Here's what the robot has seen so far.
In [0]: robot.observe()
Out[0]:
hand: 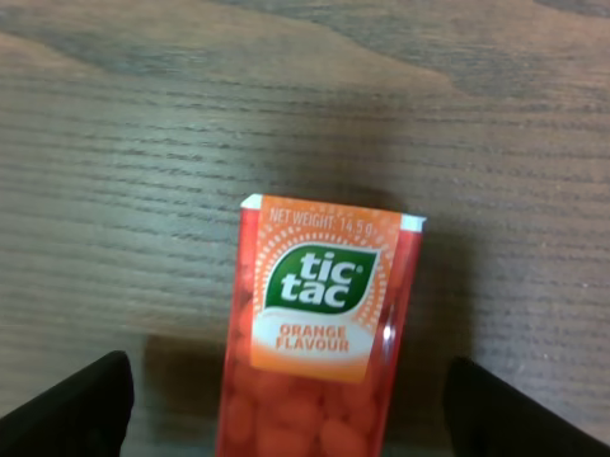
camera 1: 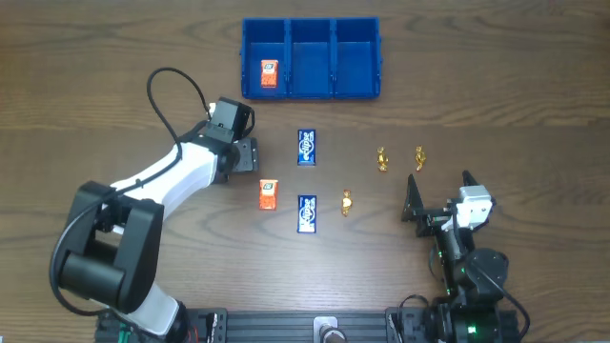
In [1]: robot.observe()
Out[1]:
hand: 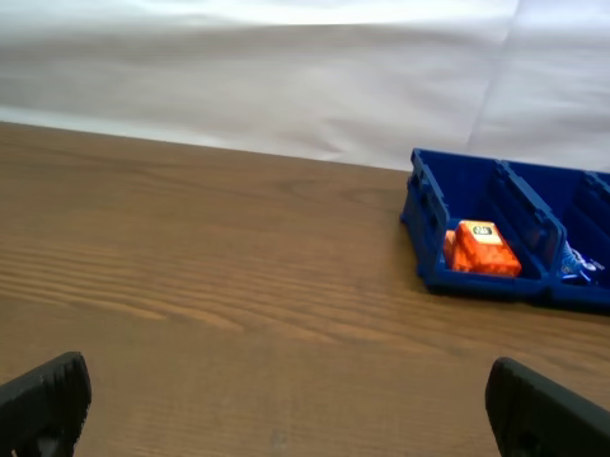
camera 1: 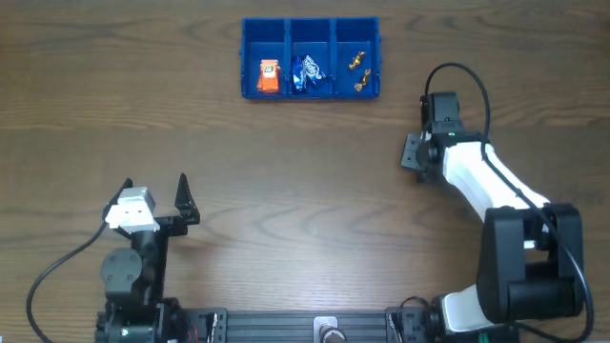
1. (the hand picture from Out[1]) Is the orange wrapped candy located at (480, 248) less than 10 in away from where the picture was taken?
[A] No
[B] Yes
A
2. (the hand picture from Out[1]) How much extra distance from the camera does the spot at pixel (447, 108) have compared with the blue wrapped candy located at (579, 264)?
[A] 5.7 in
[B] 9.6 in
A
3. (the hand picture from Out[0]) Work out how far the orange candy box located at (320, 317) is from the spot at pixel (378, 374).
0.7 in
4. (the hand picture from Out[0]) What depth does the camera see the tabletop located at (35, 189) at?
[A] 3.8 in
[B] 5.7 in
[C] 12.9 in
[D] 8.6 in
A
